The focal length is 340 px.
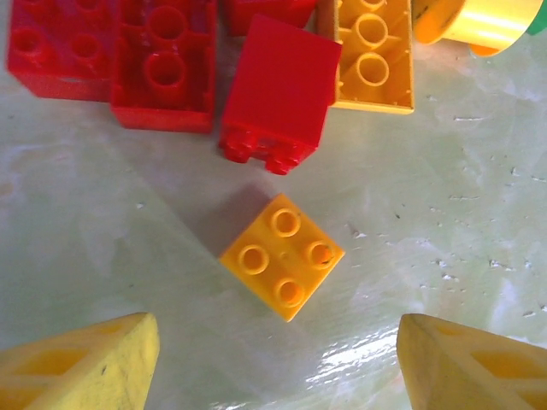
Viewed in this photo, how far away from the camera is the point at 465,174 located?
0.504 ft

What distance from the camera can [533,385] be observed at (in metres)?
0.057

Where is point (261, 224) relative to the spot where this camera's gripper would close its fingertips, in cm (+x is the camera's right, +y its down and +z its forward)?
(-0.5, -2.3, 1.7)

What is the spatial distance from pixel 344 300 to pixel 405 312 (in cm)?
2.8

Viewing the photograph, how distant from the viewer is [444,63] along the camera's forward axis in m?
0.158

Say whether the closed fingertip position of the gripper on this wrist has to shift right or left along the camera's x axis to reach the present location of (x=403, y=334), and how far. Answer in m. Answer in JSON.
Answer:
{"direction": "right", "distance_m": 0.034}

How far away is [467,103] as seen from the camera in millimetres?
158

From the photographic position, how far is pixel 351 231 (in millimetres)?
139

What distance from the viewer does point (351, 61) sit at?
0.128 metres

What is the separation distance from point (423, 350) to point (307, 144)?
65mm

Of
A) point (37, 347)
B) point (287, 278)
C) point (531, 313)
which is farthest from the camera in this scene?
point (531, 313)

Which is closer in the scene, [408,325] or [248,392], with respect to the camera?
[408,325]

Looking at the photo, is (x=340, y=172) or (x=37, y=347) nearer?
(x=37, y=347)

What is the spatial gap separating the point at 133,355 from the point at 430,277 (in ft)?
0.395

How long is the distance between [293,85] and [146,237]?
0.075m

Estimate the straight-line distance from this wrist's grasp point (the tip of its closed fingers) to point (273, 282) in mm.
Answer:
16

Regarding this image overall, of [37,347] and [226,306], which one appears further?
[226,306]

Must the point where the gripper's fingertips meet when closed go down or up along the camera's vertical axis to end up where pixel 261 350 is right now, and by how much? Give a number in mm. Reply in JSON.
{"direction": "down", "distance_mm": 26}

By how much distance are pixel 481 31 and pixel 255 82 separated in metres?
0.098

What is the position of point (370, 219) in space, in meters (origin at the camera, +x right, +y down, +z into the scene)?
(0.041, 0.006, 0.142)

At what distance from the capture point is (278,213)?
11.0 cm

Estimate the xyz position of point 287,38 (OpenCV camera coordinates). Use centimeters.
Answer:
(0.5, -5.4, 10.8)

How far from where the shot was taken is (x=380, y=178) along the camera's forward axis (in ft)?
0.475

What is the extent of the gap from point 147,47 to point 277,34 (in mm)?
44

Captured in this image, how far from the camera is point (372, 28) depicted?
0.426 feet

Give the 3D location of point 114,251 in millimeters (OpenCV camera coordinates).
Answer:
(-57, 17, 120)

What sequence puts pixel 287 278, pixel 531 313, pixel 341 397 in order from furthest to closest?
pixel 531 313
pixel 341 397
pixel 287 278
